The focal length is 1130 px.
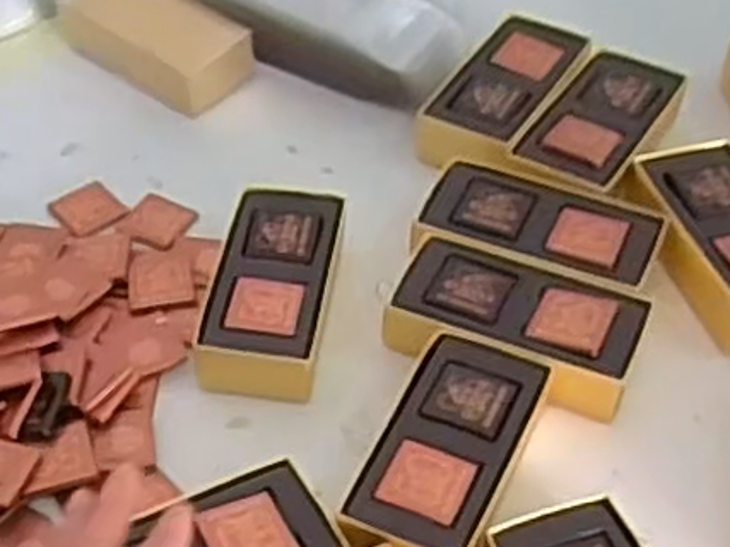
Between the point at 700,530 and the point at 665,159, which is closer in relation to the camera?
the point at 700,530

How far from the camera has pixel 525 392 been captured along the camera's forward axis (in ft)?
1.649

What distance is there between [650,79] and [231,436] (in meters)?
0.328

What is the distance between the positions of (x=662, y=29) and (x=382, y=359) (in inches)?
13.34

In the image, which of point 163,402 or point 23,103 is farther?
point 23,103

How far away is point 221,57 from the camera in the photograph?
68.8 cm

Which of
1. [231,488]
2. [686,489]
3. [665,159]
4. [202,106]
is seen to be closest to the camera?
[231,488]

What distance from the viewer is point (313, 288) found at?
543 millimetres

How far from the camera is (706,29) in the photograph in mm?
762

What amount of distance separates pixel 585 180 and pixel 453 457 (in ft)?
0.638

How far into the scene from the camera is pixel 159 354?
0.538 m

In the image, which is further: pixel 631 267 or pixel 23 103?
pixel 23 103

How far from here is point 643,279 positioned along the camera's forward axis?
0.557m

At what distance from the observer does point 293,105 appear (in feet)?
2.270

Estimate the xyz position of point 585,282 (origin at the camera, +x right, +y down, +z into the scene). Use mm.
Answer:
(104, 5, 551)

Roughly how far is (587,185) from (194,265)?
0.207 m

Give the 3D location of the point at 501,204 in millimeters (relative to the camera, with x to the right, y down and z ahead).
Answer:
(68, -34, 588)

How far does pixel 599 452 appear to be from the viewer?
517 mm

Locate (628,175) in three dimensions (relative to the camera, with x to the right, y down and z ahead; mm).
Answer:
(136, -50, 614)

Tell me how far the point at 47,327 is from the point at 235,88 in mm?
219

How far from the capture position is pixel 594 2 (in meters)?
0.784

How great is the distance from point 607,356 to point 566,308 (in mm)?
34

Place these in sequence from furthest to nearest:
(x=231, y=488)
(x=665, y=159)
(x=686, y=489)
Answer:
(x=665, y=159) → (x=686, y=489) → (x=231, y=488)
